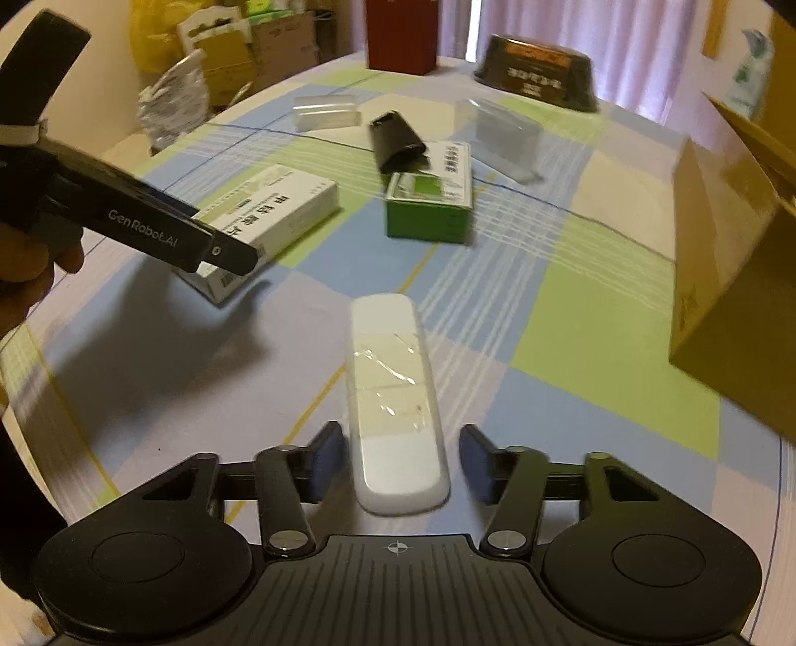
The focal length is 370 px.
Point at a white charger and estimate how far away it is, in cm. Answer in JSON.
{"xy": [399, 465], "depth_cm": 14.5}
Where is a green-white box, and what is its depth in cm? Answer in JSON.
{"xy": [429, 202], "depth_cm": 22.5}
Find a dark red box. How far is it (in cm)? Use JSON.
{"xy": [402, 28], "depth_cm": 42.5}
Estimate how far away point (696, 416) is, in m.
0.17
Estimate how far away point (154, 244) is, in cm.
12.8
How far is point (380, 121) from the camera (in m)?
0.31
